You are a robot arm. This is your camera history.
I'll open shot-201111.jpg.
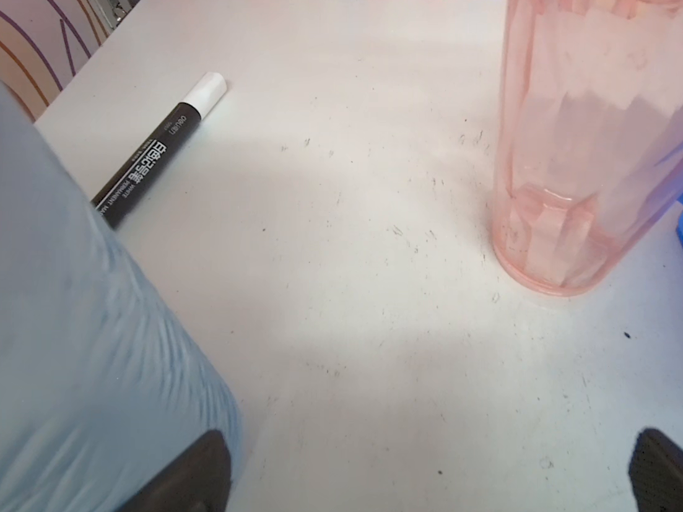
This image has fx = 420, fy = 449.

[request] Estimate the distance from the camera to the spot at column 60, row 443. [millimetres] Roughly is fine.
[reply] 107mm
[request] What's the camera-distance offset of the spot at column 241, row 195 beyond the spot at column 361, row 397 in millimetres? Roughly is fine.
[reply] 69mm
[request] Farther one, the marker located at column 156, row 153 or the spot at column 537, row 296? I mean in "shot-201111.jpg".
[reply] the marker located at column 156, row 153
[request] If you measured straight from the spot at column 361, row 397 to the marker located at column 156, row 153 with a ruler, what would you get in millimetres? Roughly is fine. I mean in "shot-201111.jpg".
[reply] 169mm
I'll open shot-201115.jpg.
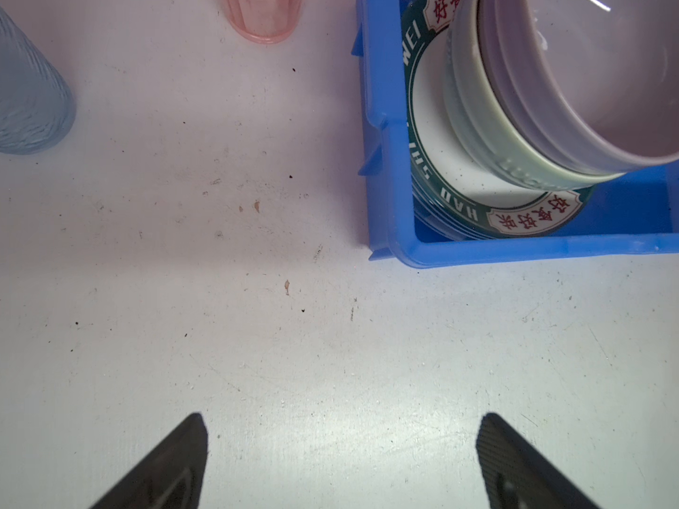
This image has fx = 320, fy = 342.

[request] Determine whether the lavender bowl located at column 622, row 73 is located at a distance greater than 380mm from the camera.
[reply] no
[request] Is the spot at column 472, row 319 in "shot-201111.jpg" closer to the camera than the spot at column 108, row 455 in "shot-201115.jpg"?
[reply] yes
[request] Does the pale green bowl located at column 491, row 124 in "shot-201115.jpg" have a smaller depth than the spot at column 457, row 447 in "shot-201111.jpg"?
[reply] no
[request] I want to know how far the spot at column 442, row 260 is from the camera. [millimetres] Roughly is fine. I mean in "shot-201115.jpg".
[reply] 171mm
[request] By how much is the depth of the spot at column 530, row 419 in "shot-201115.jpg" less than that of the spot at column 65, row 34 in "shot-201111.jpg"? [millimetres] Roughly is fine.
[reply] 116mm
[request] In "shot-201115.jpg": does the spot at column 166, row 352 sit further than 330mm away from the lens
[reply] no
